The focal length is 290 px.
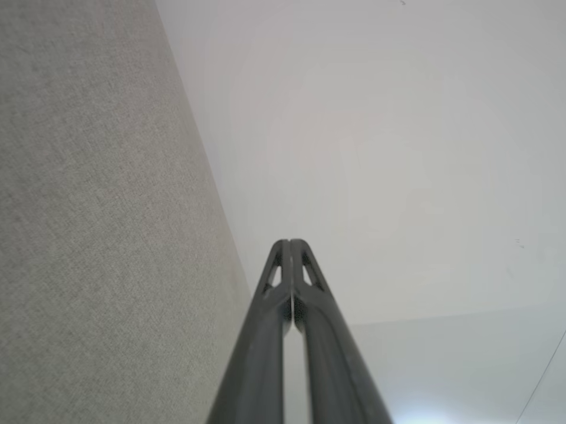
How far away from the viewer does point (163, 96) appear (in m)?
0.302

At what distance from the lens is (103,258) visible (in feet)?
0.613

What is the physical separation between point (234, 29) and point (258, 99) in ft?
0.385

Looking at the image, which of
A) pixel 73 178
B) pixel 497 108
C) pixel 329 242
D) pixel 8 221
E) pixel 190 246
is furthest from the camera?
pixel 329 242

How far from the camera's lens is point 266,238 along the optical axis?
0.681m

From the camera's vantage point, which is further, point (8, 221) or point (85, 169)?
point (85, 169)

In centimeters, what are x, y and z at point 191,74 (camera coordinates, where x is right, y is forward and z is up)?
(-16.6, 53.6, 25.0)

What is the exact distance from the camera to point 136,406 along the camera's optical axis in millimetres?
193

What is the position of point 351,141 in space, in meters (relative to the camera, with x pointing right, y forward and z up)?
(0.129, 0.545, 0.132)

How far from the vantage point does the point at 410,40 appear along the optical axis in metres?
0.466

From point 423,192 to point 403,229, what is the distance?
0.089 meters

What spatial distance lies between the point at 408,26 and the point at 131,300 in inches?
21.25

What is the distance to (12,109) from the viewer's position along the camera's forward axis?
145 millimetres

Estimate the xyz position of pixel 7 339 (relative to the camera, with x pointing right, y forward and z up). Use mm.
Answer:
(-127, 128, -59)

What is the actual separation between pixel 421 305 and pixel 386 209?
286 millimetres

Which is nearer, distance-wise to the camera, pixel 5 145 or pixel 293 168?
pixel 5 145

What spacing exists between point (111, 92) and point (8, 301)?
0.158 m

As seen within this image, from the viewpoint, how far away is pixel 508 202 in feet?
1.806

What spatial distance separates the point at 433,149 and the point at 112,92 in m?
0.514

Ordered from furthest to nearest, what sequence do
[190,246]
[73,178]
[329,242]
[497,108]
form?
[329,242] > [497,108] > [190,246] > [73,178]

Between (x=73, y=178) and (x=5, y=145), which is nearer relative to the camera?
(x=5, y=145)

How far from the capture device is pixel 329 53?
49.6 cm

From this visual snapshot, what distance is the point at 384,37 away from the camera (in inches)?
18.60
